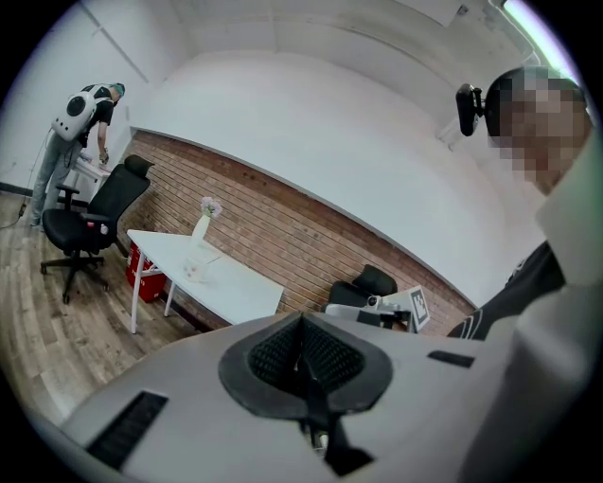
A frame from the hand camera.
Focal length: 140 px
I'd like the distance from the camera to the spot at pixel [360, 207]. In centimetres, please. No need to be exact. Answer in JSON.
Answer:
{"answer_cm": 94}
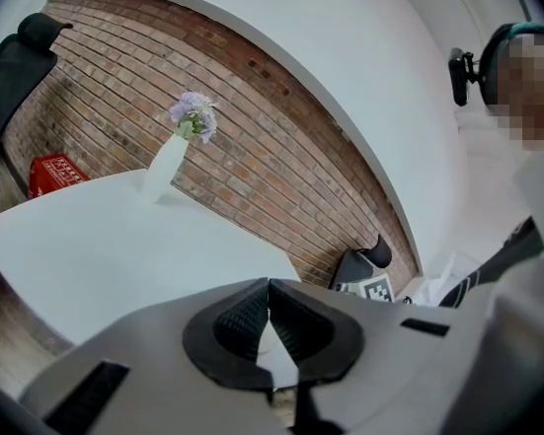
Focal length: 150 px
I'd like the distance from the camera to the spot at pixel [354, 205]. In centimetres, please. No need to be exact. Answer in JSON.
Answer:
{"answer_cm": 87}
